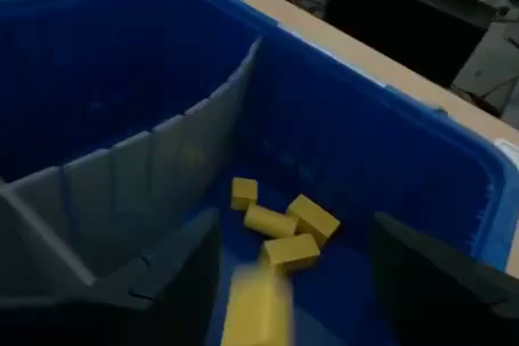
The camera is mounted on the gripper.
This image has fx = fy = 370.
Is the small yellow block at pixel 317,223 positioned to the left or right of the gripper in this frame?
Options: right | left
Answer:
right
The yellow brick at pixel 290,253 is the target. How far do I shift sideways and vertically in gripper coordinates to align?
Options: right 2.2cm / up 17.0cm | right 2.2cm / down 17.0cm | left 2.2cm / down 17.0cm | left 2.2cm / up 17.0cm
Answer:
right 2.2cm / down 17.0cm
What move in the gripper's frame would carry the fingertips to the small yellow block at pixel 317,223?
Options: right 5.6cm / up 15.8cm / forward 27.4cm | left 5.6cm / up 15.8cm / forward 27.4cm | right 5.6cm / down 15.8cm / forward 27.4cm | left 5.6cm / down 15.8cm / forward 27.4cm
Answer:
right 5.6cm / down 15.8cm / forward 27.4cm
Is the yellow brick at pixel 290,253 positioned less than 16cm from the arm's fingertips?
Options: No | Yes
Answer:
No
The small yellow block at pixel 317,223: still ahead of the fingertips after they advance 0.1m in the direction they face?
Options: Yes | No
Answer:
Yes
